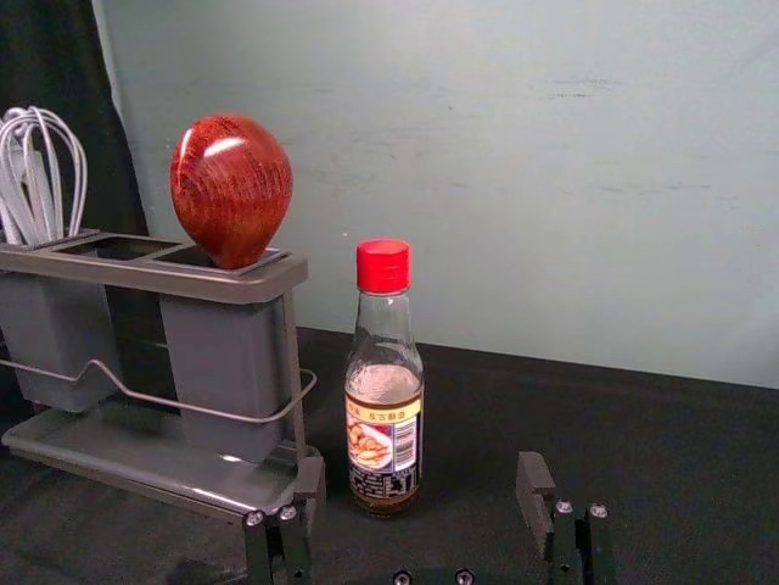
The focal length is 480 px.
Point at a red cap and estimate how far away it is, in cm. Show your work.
Position in the image: (382, 256)
Opposite edges: (383, 239), (383, 293)
Span in the image = 293 − 239 = 54 px
Physical span ≈ 2.9 cm
Distance from the camera = focal length × physical span ÷ span in the image = 480 × 2.9 ÷ 54 = 25.8 cm
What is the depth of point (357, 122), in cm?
78.7
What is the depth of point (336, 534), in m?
0.295
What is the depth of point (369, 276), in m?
0.251
